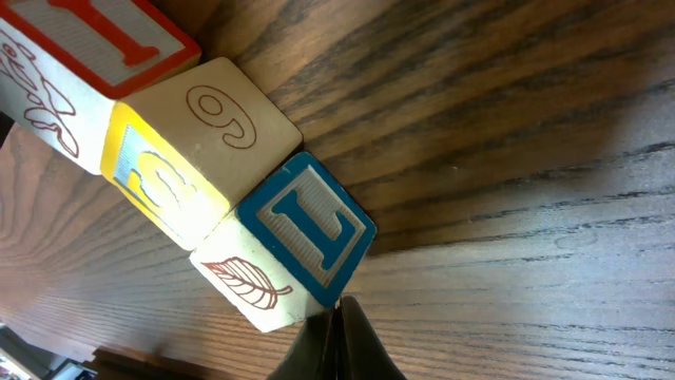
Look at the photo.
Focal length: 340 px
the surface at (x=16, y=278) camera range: 34 cm
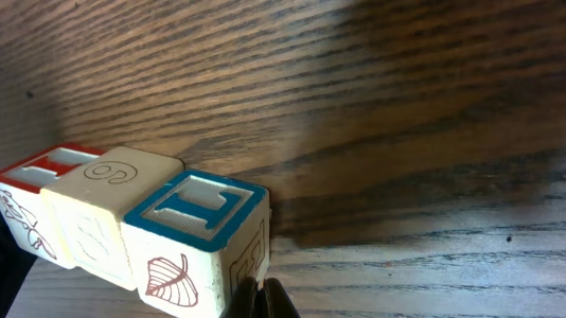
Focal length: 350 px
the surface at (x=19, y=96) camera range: 13 cm
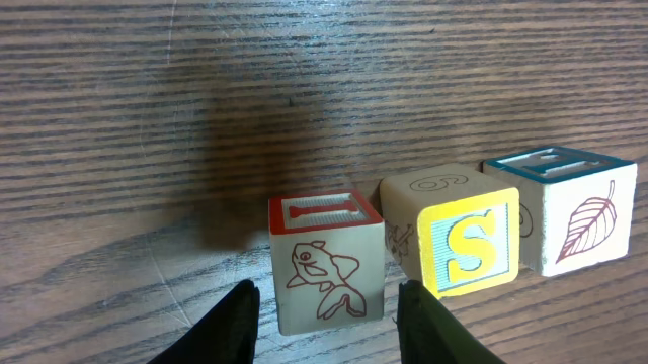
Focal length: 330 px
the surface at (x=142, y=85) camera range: 9 cm
